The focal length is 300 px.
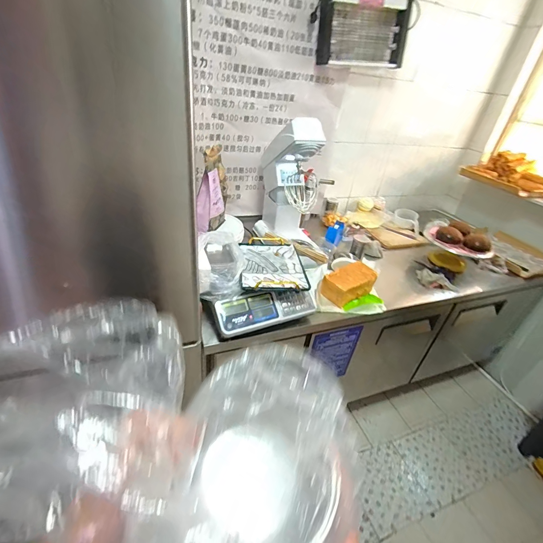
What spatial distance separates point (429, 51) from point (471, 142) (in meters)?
0.652

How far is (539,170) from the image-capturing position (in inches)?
61.17

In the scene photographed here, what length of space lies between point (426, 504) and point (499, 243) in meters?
1.371

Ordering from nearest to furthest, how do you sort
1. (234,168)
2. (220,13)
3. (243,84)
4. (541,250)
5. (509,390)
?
(220,13) → (243,84) → (234,168) → (541,250) → (509,390)

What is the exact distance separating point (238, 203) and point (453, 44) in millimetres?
1287

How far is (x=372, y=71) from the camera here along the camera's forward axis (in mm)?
1451

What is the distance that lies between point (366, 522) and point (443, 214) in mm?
1732

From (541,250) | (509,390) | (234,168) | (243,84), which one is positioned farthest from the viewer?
(509,390)

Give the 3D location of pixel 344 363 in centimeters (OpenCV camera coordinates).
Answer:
(29.3, 37.0, 121.8)

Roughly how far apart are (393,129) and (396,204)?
17.64 inches

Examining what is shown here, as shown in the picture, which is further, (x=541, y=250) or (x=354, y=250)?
(x=541, y=250)

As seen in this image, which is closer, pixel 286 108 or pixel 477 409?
pixel 286 108

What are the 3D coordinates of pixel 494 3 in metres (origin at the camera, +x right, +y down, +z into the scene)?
(1.056, -1.271, 1.432)

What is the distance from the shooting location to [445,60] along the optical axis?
1497mm

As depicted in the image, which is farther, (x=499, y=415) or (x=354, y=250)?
(x=499, y=415)

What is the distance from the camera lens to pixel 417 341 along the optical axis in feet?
4.795

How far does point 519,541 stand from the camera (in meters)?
1.188

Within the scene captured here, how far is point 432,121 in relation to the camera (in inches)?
67.93

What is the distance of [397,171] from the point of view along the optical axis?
178.9cm

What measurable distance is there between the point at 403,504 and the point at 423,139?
1865 millimetres

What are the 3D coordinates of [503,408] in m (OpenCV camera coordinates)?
(1.295, 0.766, 1.686)

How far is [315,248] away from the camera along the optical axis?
125.3 cm

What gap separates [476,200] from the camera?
1.803 meters
